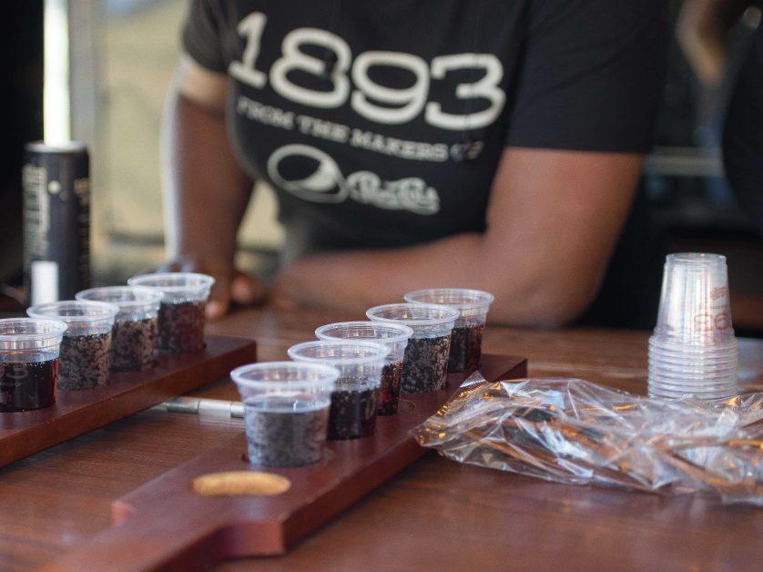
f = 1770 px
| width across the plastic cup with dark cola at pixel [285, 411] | 6.9 centimetres |
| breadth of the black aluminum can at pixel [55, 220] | 5.8 centimetres |
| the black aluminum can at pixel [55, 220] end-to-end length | 14.0 centimetres |
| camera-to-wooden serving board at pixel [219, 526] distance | 107.5 centimetres |
